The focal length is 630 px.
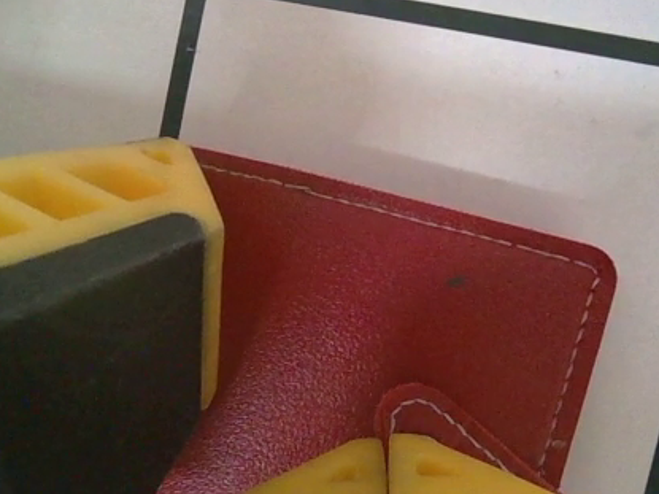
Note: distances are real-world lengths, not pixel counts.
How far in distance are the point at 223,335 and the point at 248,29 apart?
0.184ft

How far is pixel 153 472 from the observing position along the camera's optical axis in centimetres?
8.3

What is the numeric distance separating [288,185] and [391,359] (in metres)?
0.035

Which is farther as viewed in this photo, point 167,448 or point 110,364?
point 167,448

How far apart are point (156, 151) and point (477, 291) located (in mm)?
56

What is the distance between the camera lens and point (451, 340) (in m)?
0.105

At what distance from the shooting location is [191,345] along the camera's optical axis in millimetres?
79

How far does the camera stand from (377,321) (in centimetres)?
10.7

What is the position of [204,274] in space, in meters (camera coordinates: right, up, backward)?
(-0.015, -0.003, -0.076)

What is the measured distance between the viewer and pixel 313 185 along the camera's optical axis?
0.109 metres

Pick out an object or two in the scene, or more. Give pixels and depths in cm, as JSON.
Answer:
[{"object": "wallet", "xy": [405, 301], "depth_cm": 10.6}]

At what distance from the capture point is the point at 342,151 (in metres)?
0.114

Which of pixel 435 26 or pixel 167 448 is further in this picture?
pixel 435 26

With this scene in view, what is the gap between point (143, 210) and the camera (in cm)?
7.5

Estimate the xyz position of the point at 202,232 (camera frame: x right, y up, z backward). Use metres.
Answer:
(-0.015, 0.002, -0.075)

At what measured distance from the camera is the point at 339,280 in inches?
4.28

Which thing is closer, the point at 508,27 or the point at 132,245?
the point at 132,245

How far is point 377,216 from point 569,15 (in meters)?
0.048
